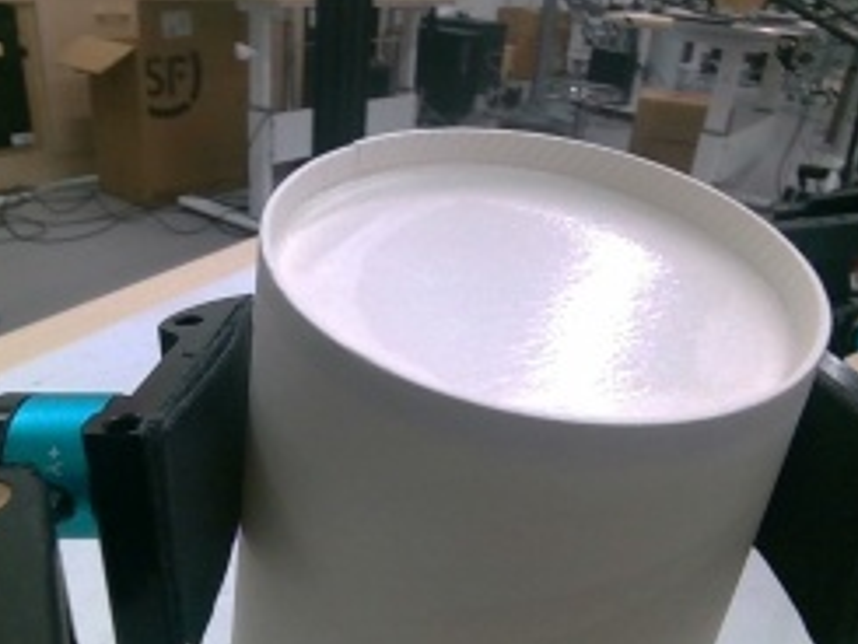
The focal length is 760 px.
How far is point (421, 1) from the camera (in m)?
2.54
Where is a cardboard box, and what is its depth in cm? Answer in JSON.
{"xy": [169, 78], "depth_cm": 245.4}
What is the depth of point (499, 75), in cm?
477.0
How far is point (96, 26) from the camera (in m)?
2.68
